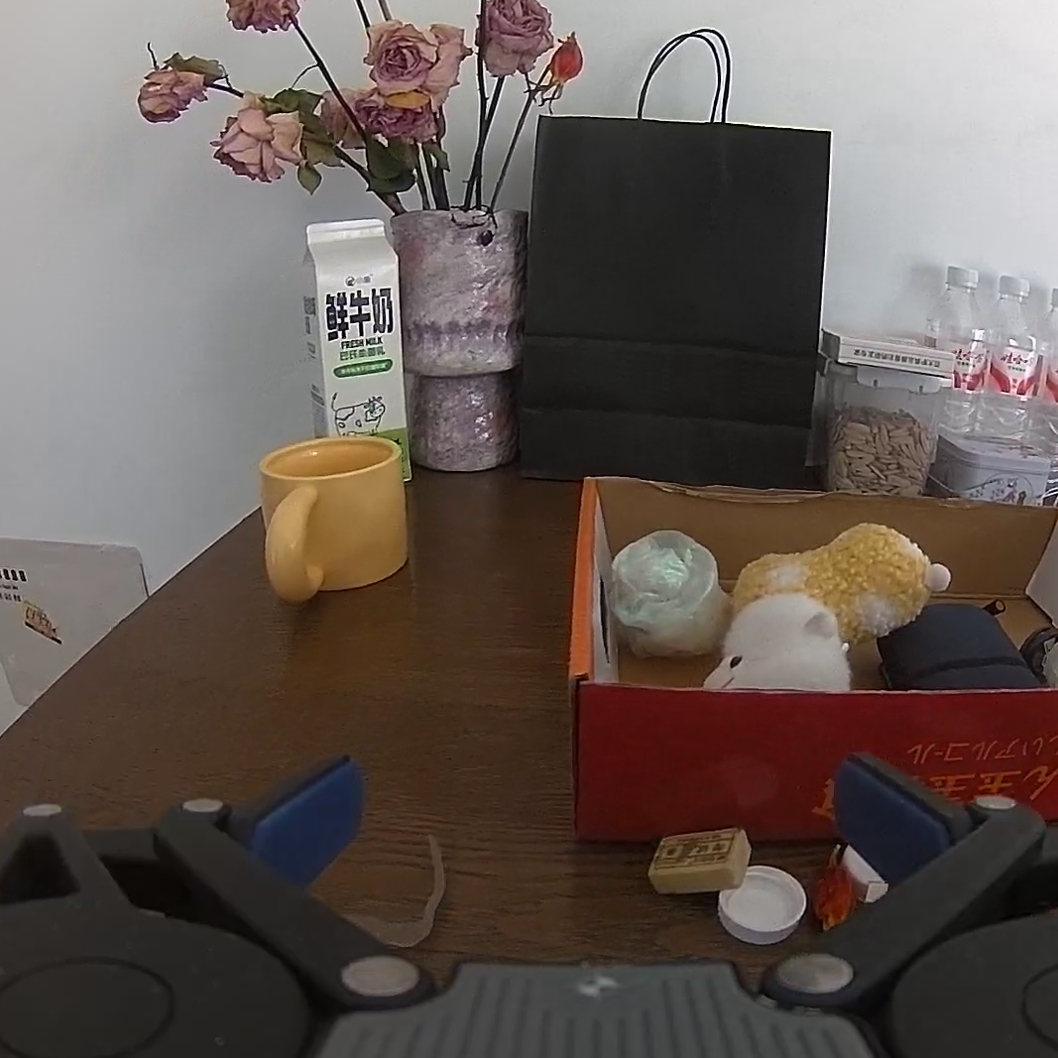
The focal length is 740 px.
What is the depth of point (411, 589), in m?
0.452
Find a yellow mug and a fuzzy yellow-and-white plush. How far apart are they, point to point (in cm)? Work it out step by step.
Yellow mug: at (331, 495), depth ≈ 41.7 cm
Fuzzy yellow-and-white plush: at (871, 575), depth ≈ 33.1 cm
Offset across the image ≈ 28.9 cm
Depth offset = 41.7 - 33.1 = 8.6 cm
Straight-line distance = sqrt(offset across the image^2 + depth offset^2) = sqrt(28.9^2 + 8.6^2) = 30.2 cm
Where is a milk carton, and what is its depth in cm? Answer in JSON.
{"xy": [353, 306], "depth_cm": 55.5}
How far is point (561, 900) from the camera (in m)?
0.240
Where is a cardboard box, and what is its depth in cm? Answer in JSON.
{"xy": [666, 755], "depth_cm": 23.7}
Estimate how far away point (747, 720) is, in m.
0.230
